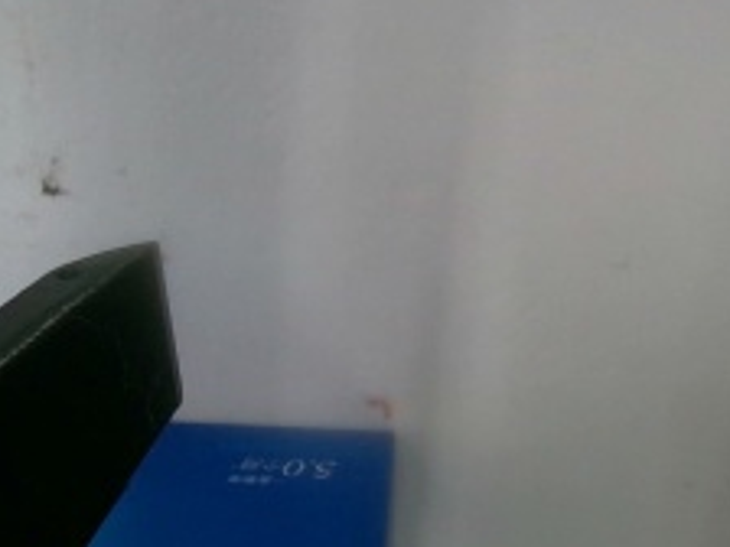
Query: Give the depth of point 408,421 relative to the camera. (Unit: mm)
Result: 268mm.
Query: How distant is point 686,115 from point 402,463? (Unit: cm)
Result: 16.4cm.
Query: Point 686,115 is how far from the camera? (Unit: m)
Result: 0.228m.
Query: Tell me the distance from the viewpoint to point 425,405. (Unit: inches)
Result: 10.5in.
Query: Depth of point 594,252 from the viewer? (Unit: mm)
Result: 244mm.
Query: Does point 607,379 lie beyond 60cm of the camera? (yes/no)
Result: No.
